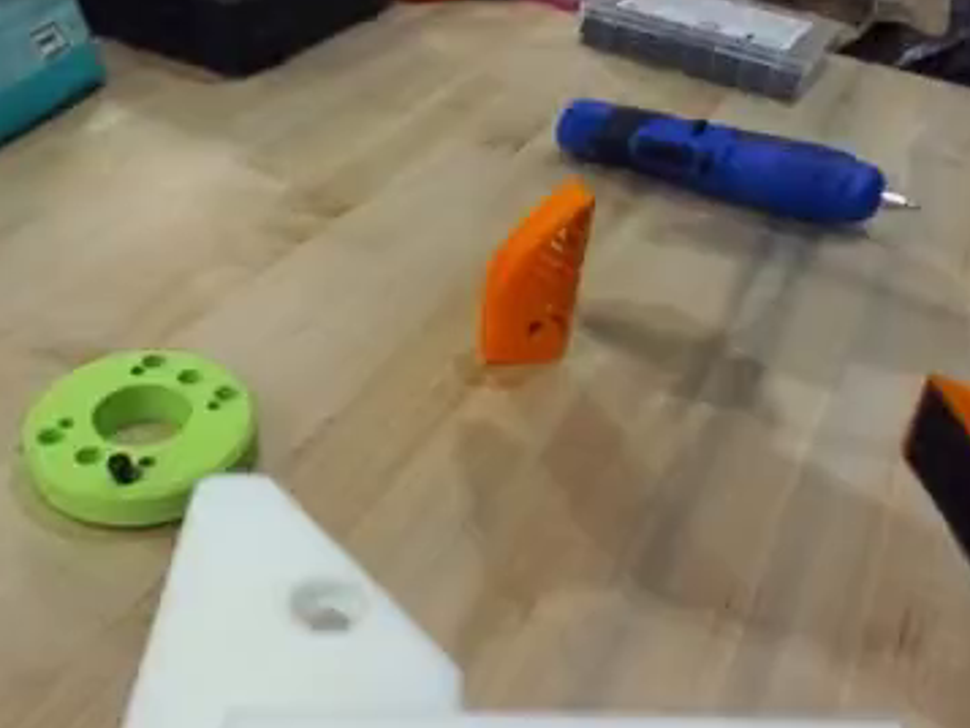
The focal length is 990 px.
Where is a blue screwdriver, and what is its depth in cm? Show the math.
Pixel: (724, 158)
Edges: (554, 130), (906, 202)
Size in pixels = √((906 - 554)² + (202 - 130)²) = 359 px
Real size ≈ 23.6 cm
Depth = focal length · real size / size in pixels = 990 · 23.6 / 359 = 65.1 cm
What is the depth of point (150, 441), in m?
0.41
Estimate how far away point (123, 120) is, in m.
0.65
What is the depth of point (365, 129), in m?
0.67
